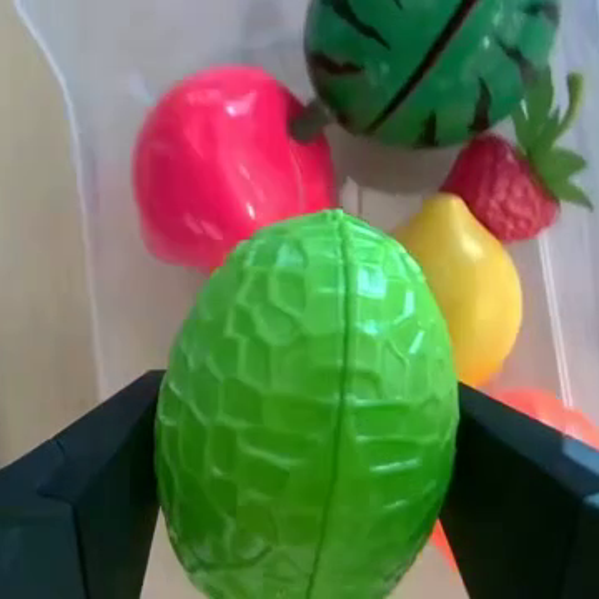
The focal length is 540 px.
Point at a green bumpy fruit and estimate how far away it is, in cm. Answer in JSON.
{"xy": [306, 405], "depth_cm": 6.9}
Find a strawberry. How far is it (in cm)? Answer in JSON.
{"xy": [514, 180], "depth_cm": 15.4}
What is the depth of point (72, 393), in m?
0.210
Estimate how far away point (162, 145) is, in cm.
14.6
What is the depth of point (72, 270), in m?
0.214
